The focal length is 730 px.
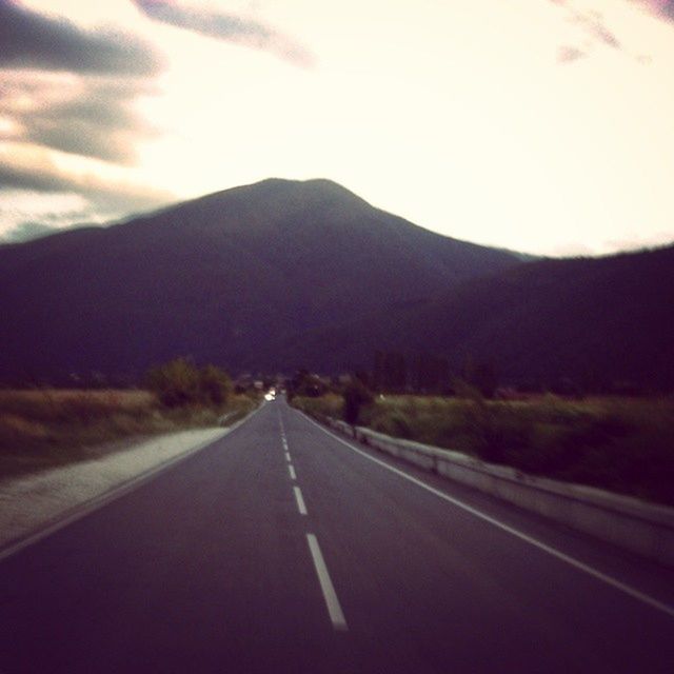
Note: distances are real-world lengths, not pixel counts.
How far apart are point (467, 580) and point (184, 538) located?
13.2 feet

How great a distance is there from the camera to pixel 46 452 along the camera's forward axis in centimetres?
2186

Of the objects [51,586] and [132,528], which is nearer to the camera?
[51,586]

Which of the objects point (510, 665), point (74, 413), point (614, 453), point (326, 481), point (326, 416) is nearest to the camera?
point (510, 665)

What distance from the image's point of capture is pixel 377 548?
9.48 meters

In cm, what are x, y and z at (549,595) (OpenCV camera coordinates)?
(209, 255, 723)

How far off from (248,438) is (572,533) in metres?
26.1

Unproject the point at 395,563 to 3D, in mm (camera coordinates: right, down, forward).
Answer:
(679, 2637, 8531)

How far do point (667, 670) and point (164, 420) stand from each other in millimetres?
40751

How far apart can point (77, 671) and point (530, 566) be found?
214 inches

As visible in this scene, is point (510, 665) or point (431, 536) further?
point (431, 536)

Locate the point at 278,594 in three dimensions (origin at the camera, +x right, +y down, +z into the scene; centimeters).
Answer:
(-56, 248, 707)

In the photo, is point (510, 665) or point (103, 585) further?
point (103, 585)

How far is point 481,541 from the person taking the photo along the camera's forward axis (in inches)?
394

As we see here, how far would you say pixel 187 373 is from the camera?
57.8 meters

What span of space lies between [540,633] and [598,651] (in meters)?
0.53

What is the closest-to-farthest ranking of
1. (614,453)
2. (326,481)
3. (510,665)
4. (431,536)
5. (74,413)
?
1. (510,665)
2. (431,536)
3. (614,453)
4. (326,481)
5. (74,413)

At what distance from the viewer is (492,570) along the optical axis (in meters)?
8.31

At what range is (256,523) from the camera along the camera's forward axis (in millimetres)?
11250

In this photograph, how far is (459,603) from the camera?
22.5ft

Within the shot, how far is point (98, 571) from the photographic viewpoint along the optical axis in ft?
25.8

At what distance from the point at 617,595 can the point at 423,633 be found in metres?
2.48

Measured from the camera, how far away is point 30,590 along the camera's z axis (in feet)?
22.7
